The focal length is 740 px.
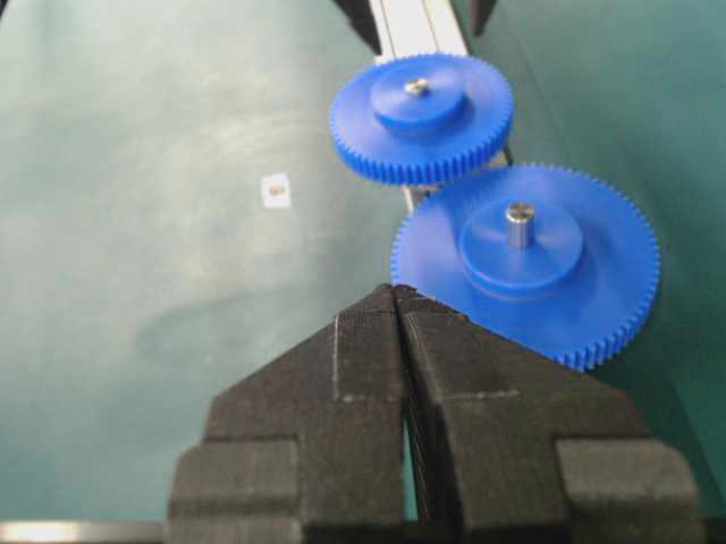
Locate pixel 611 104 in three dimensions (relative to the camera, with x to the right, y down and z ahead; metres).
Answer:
(0.159, -0.111, 0.462)

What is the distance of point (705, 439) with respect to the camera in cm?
32.1

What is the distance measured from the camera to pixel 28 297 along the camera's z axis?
1.472 ft

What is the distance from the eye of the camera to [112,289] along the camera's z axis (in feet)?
1.442

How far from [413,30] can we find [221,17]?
0.569 feet

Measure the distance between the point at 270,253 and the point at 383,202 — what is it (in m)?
0.074

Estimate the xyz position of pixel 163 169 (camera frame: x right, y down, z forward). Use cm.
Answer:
(-13.2, -7.7, 50.1)

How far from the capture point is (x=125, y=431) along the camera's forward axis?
376mm

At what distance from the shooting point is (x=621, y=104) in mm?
460

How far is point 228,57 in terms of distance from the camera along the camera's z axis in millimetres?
570

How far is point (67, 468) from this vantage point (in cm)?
36.9

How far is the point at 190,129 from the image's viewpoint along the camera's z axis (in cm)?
52.2

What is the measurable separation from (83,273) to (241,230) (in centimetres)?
10.1

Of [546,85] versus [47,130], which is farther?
[47,130]

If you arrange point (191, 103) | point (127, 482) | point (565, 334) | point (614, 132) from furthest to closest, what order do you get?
point (191, 103), point (614, 132), point (127, 482), point (565, 334)

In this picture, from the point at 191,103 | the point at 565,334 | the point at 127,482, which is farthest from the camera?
the point at 191,103

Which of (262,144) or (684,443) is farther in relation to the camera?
(262,144)

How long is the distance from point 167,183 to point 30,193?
103mm

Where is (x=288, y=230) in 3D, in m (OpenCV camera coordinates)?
(-0.042, -0.031, 0.442)

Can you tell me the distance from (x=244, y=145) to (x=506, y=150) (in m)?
0.175

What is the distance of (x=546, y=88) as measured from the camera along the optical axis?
481mm

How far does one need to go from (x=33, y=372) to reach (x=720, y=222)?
38.4cm

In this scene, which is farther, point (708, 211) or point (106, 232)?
point (106, 232)
